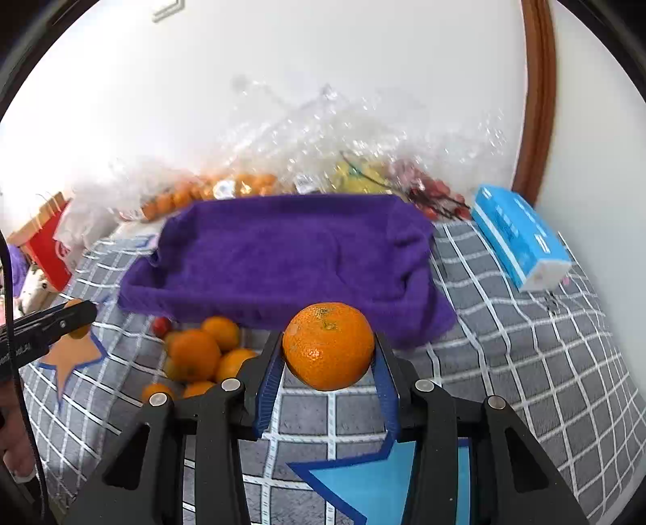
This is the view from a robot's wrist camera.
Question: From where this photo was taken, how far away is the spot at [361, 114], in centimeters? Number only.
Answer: 30.3

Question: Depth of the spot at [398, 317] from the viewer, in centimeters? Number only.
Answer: 19.6

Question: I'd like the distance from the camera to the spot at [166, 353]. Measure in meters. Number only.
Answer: 0.190

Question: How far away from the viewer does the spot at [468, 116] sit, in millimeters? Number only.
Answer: 377

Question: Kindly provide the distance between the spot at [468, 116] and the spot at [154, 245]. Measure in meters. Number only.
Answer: 0.656

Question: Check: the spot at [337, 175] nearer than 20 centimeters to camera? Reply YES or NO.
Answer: NO.

